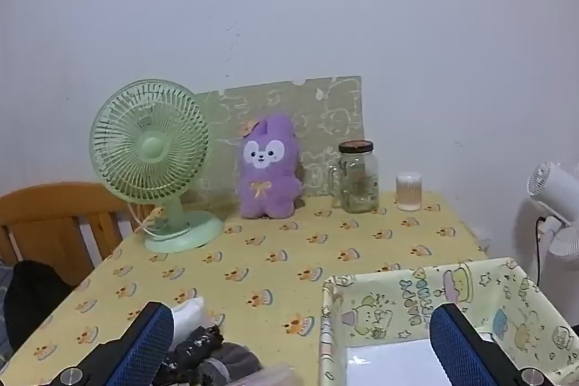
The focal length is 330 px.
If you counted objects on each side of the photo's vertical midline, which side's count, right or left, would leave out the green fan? right
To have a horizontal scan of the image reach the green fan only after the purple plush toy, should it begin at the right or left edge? right
